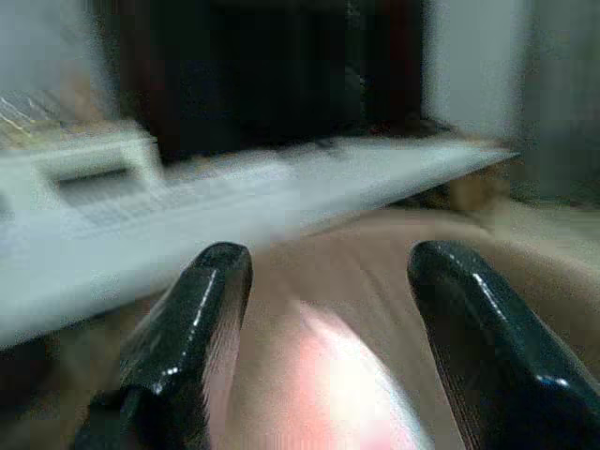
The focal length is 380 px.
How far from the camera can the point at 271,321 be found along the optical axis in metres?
0.479

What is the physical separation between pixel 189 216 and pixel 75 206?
319mm

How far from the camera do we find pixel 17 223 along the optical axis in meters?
0.832

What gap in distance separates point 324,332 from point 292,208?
40.0 centimetres

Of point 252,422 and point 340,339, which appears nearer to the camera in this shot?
point 252,422

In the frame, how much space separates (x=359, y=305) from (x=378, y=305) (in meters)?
0.031

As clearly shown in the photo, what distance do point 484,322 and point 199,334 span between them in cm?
4.9

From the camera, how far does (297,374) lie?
1.513ft

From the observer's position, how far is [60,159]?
955mm

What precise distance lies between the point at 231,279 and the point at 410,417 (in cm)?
53.1

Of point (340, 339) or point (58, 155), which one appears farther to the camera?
point (58, 155)

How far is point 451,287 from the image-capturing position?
0.261 ft

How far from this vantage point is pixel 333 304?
0.533 meters

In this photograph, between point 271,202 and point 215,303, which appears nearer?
point 215,303

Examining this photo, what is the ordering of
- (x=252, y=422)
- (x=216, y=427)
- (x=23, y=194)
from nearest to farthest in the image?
(x=216, y=427) → (x=252, y=422) → (x=23, y=194)

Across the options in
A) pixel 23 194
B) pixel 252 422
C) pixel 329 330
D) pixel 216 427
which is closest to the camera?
pixel 216 427

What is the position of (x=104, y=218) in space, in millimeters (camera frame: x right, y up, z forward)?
(-433, 10, 845)

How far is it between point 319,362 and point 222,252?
0.433 meters

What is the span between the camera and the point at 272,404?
0.425m

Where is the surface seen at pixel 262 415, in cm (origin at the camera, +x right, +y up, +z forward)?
(-4.1, -20.6, 41.1)

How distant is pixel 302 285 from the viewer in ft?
1.725

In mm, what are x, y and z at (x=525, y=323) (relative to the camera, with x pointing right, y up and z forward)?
(37, -17, 64)

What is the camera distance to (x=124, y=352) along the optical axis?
0.061 meters
